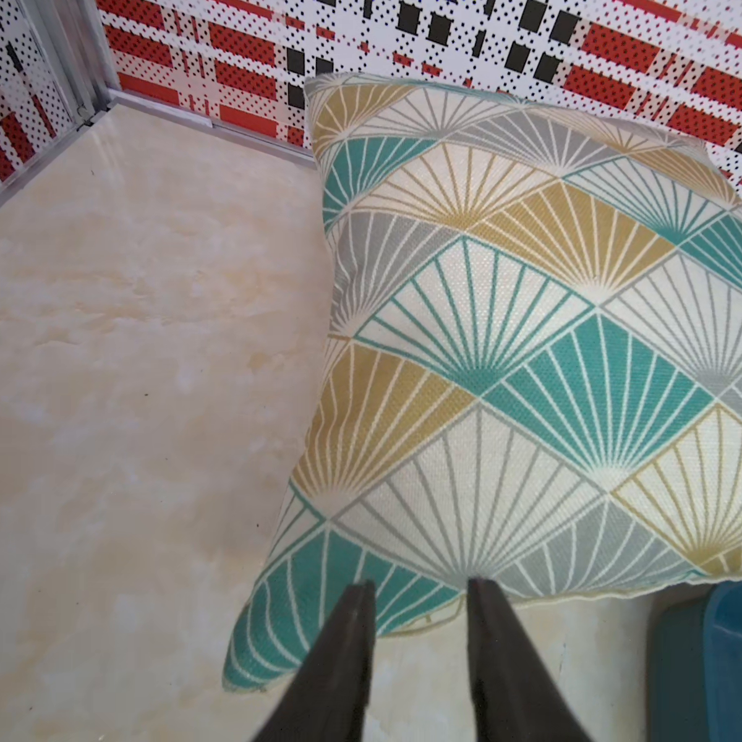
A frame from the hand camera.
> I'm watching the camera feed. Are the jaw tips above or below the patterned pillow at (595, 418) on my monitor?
below
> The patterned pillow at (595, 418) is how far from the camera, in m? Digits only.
0.190
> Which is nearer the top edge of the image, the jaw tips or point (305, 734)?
the jaw tips
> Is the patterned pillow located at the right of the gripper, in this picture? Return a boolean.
true
